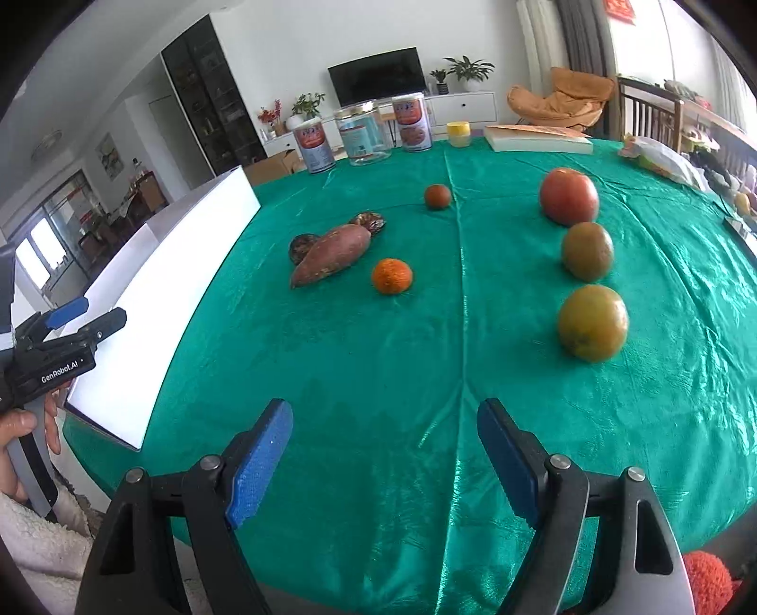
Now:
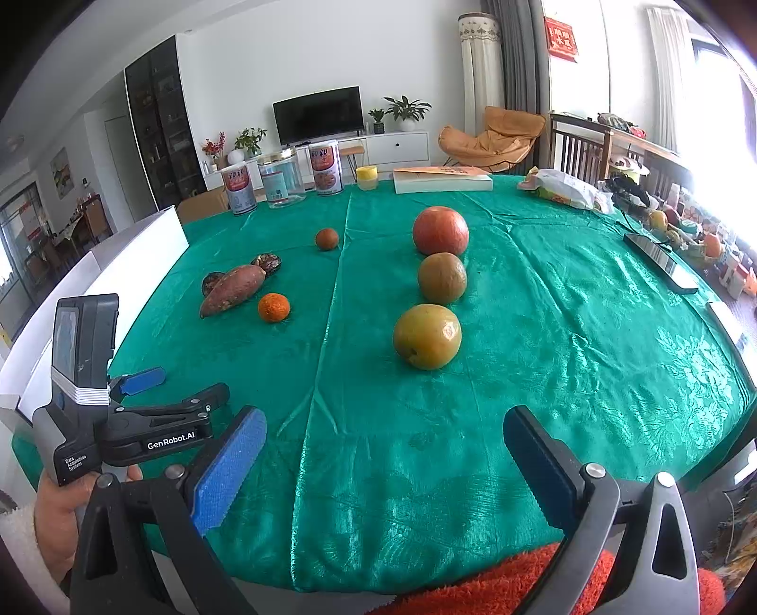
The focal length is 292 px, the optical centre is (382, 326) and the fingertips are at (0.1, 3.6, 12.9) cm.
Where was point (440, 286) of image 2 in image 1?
[591, 262]
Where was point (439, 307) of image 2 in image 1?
[607, 288]
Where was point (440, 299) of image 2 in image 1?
[588, 276]
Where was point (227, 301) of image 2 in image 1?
[326, 268]
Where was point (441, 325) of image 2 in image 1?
[616, 311]
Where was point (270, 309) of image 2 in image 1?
[391, 279]
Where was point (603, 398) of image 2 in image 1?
[731, 402]
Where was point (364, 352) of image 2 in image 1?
[516, 337]
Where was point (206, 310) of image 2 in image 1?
[299, 279]
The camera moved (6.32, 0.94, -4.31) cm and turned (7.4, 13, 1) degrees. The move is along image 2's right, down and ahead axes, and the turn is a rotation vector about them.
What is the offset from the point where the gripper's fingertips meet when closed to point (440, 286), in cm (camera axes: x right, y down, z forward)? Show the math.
In image 1: (591, 262)
Lens distortion: too large to triangulate
Depth ≈ 26.0 cm
Right of the camera = (x - centre x) × depth / focal length = (440 - 382) × 26.0 / 292 = 5.2 cm
Down from the camera = (y - centre y) × depth / focal length = (286 - 326) × 26.0 / 292 = -3.6 cm
Offset = (right, down, depth) - fingertips = (5.2, -3.6, 26.0) - (0.1, 3.6, 12.9) = (5.1, -7.2, 13.1) cm
Between the fingers? no
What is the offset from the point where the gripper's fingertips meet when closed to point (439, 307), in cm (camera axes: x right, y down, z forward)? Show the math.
In image 1: (607, 288)
Lens distortion: too large to triangulate
Depth ≈ 21.1 cm
Right of the camera = (x - centre x) × depth / focal length = (439 - 382) × 21.1 / 292 = 4.1 cm
Down from the camera = (y - centre y) × depth / focal length = (307 - 326) × 21.1 / 292 = -1.4 cm
Offset = (right, down, depth) - fingertips = (4.1, -1.4, 21.1) - (0.1, 3.6, 12.9) = (4.0, -5.0, 8.2) cm
Between the fingers? no
